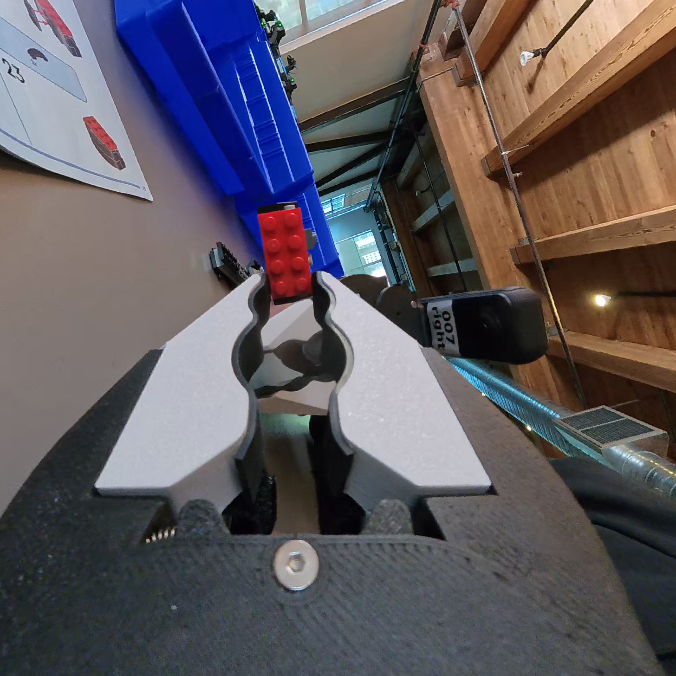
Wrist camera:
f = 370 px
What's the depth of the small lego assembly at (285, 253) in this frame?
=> It's roughly 0.136 m from the lens.
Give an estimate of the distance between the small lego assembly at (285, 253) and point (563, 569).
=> My estimate is 0.113 m.
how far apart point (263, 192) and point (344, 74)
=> Approximately 5.337 m.
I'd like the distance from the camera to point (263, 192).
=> The depth is 0.394 m.
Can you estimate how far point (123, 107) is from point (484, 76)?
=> Somewhere around 5.755 m.
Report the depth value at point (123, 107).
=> Maybe 0.207 m.
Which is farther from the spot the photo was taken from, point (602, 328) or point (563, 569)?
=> It's point (602, 328).
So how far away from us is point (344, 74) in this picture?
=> It's roughly 4.622 m from the lens.
